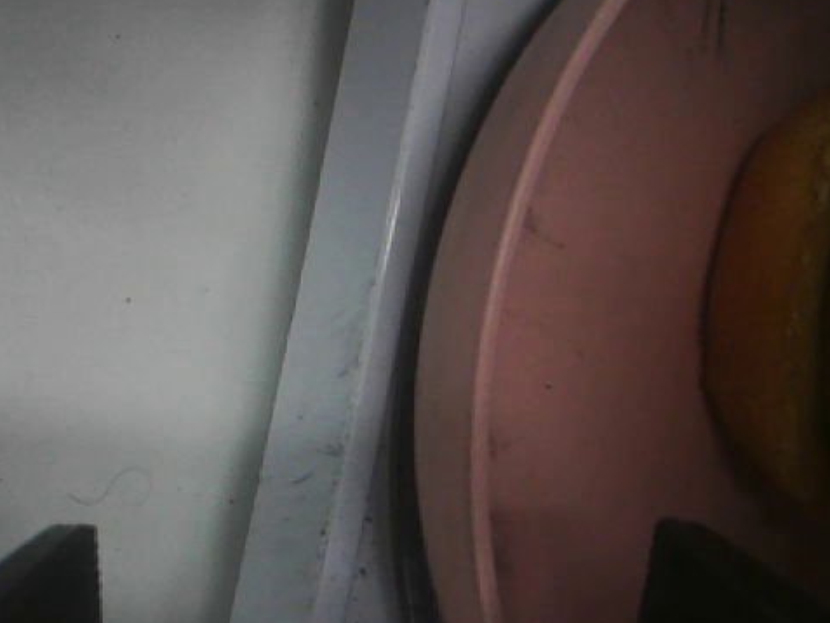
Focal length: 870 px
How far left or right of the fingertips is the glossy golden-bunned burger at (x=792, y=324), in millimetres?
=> right 96mm
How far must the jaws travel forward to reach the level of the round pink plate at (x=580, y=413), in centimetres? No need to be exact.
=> about 7cm
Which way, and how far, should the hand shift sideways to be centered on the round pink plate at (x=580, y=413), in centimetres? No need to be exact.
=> right 5cm
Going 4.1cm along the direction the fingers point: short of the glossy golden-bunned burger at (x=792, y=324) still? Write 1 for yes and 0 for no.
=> 1
